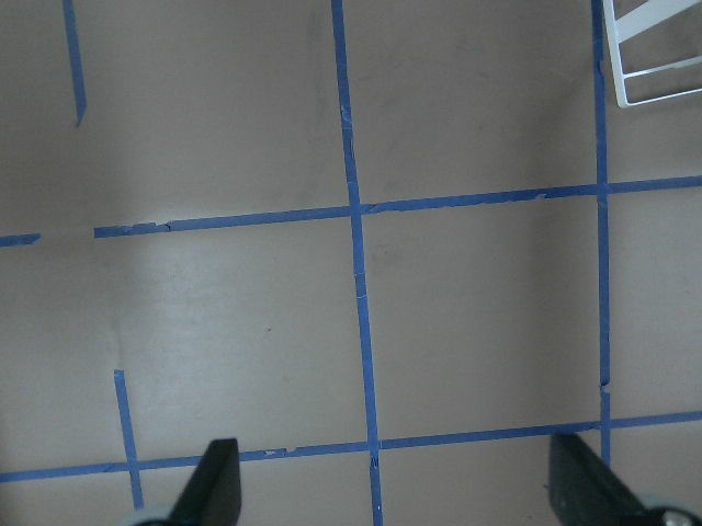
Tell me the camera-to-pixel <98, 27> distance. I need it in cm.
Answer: 46.3 cm.
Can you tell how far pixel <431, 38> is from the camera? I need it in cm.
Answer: 46.8 cm.
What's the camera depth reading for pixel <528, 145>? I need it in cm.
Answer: 48.2 cm.
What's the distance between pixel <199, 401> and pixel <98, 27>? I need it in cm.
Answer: 36.5 cm.
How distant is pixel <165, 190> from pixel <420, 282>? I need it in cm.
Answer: 26.0 cm.
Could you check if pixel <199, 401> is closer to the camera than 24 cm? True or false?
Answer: False.
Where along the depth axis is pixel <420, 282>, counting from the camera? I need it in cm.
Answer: 49.8 cm.
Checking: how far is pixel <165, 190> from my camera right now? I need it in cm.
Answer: 48.3 cm.
